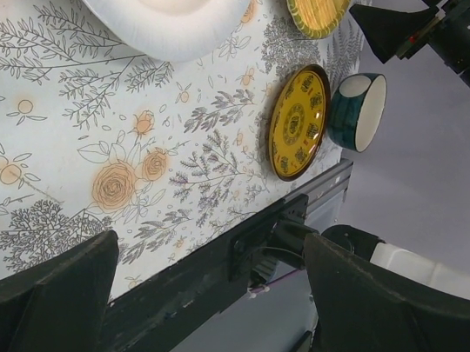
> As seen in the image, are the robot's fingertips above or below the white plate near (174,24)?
Below.
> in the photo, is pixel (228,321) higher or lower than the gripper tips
Lower.
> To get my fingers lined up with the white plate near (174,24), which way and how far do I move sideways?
2.5 cm to the left.
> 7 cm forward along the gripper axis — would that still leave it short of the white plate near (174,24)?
Yes.
